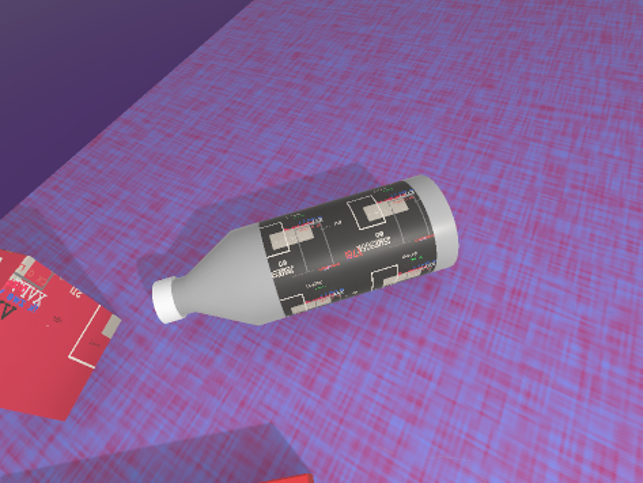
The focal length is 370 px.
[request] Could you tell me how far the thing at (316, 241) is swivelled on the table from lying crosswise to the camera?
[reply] about 17°
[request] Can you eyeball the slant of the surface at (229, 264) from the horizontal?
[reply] about 28°
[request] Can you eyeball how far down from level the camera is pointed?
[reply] about 58°
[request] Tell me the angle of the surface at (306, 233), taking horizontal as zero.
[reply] about 3°
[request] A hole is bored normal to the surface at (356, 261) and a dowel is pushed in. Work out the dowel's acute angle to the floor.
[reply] about 42°
